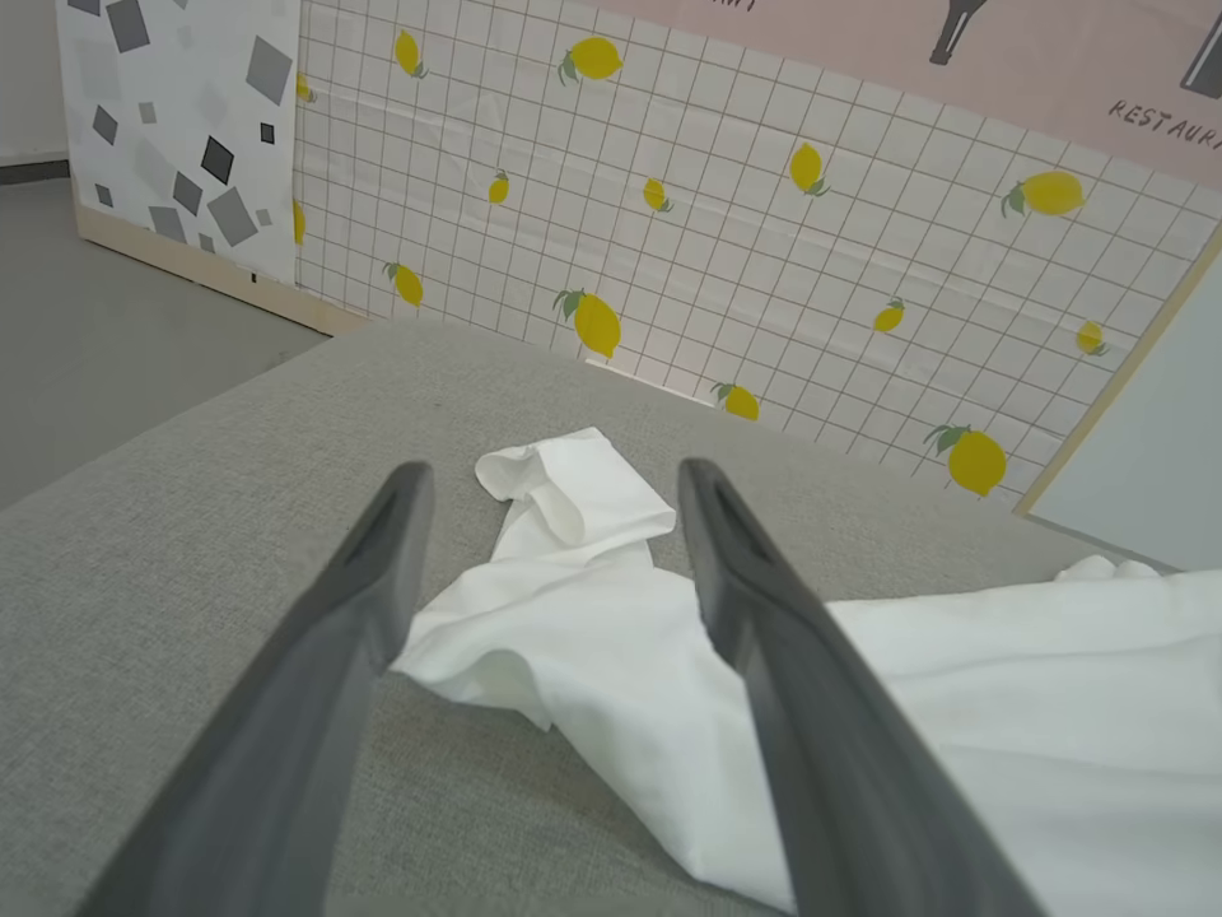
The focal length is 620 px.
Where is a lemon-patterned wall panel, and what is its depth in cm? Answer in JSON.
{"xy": [736, 191], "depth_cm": 84.5}
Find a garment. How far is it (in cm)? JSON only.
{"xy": [992, 713], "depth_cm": 24.7}
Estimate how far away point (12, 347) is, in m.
0.97
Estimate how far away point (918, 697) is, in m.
0.25
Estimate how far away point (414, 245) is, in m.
1.04
